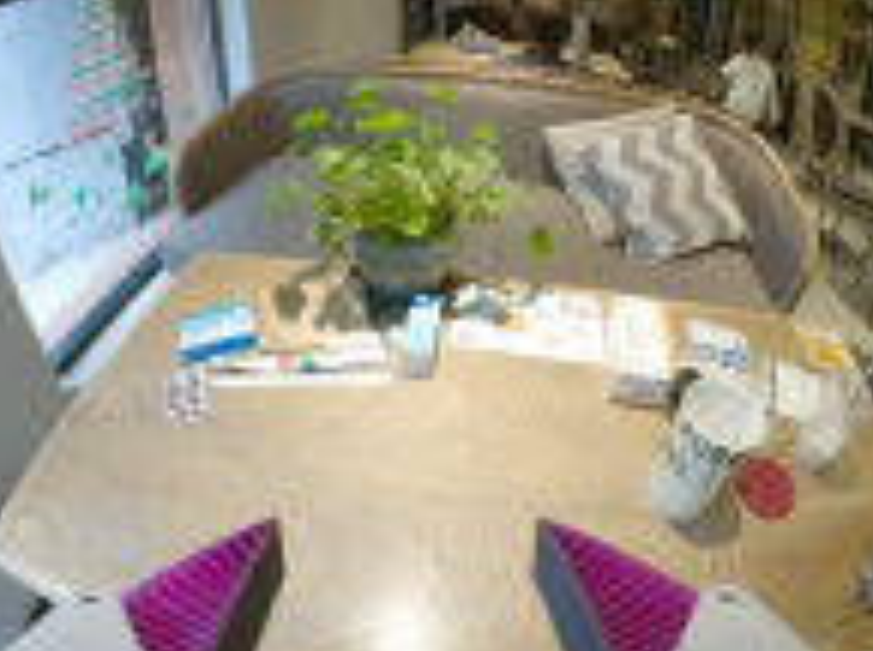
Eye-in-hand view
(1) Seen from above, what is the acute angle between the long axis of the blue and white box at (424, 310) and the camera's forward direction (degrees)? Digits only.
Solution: 4
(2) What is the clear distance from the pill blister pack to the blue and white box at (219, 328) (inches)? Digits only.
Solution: 0.6
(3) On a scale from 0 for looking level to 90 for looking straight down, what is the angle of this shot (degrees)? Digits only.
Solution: 39
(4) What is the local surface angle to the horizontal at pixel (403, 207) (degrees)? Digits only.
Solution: 72
